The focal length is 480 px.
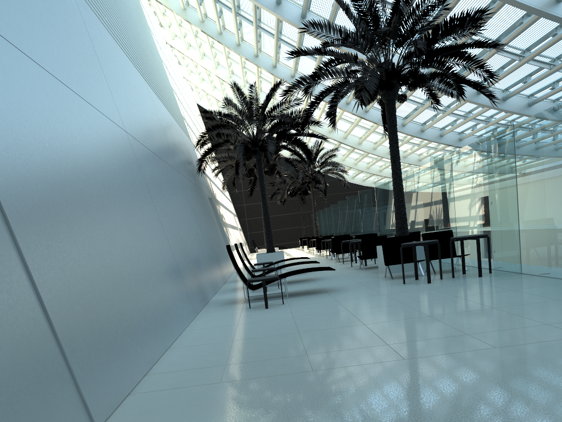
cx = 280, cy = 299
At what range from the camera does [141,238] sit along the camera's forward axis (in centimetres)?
651

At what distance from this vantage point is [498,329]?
4898 mm

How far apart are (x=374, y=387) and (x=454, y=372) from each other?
0.67 m

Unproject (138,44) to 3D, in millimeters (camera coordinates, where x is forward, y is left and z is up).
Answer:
(14024, 4174, 7492)

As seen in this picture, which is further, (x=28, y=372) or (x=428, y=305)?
(x=428, y=305)

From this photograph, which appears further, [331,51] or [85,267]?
[331,51]

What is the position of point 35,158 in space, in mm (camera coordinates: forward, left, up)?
(3972, 2039, 1174)

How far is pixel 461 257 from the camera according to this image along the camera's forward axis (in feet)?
34.5

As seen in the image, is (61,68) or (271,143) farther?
(271,143)

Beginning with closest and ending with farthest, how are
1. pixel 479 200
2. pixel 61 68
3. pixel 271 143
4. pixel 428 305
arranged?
pixel 61 68 < pixel 428 305 < pixel 479 200 < pixel 271 143

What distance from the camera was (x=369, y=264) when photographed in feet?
48.8

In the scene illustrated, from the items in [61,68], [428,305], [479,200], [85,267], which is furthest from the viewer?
[479,200]

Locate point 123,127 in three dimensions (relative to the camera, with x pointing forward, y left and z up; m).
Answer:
(7.87, 2.58, 2.83)

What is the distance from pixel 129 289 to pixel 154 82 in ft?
38.2

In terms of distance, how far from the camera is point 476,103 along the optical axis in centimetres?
1706

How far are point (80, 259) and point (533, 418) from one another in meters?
3.65

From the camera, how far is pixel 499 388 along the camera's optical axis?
328 centimetres

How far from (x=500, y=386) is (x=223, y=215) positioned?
72.8 feet

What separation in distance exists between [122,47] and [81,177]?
7.48m

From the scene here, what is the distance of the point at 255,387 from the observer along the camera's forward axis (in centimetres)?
395

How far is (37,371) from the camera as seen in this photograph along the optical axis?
2939 millimetres

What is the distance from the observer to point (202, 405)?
3663 millimetres

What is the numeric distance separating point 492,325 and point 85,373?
4035 millimetres
